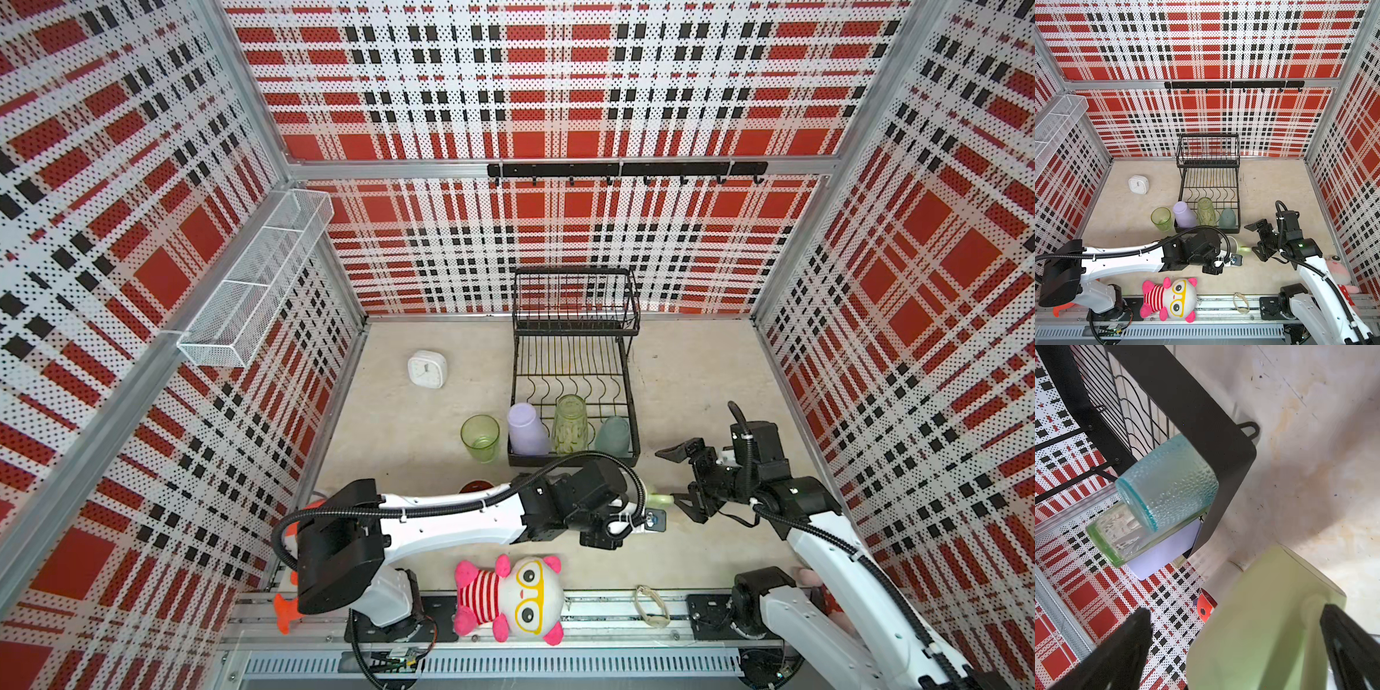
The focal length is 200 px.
The sideways and vertical offset from the gripper's axis to the mug @ 1256,627 is 0.013 metres right and 0.026 metres down.
Along the tool axis, the mug @ 1256,627 sits beyond the tool tip by 0.015 metres.
